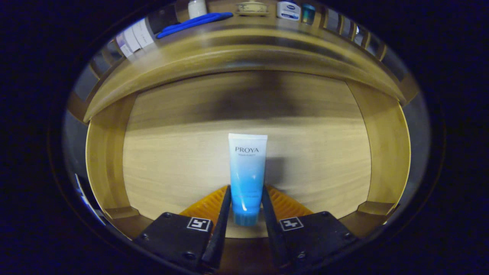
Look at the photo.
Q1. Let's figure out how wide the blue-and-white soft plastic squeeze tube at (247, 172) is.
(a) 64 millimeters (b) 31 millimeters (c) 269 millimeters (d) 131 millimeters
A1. (b) 31 millimeters

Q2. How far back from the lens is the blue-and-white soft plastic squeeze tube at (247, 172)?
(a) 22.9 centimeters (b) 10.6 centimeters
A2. (b) 10.6 centimeters

